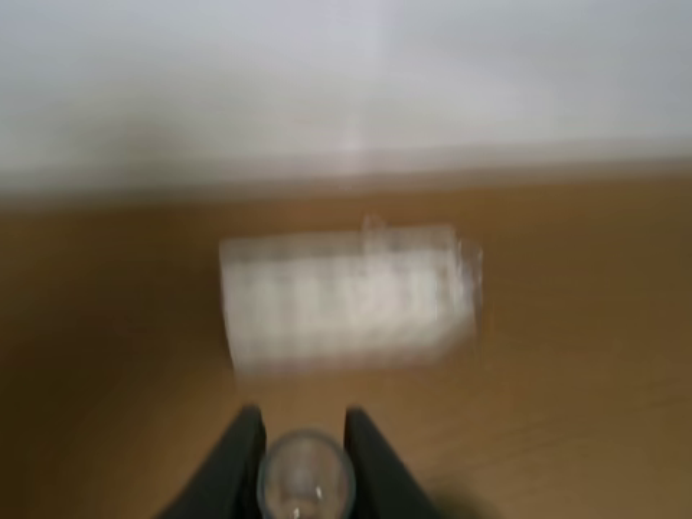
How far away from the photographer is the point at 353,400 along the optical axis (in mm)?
422

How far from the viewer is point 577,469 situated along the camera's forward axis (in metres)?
0.425

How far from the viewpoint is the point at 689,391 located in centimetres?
48.5

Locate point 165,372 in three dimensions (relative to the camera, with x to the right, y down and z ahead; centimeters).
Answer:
(-16.2, 10.1, 40.4)

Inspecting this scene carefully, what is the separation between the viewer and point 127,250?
461mm

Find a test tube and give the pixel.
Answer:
(307, 488)

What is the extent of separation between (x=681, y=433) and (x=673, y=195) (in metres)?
0.321

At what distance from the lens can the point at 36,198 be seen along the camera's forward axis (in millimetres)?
475

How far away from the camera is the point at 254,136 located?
0.418 meters

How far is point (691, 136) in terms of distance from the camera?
1.837ft

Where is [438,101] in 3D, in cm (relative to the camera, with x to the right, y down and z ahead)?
(8.4, -14.5, 43.9)

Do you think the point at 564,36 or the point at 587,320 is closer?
the point at 564,36

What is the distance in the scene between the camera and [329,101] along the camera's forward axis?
0.409 meters

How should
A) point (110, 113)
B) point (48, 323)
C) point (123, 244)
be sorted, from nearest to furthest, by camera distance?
point (110, 113), point (48, 323), point (123, 244)

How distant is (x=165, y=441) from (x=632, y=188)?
624 millimetres

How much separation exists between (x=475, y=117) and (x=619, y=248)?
0.254m

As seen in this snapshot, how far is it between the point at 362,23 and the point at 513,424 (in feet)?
1.203

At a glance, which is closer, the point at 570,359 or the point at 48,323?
the point at 48,323
